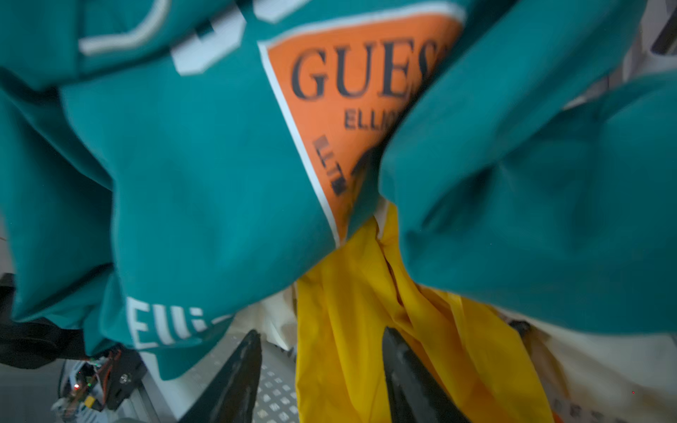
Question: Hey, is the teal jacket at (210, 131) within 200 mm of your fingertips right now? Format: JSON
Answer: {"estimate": true}

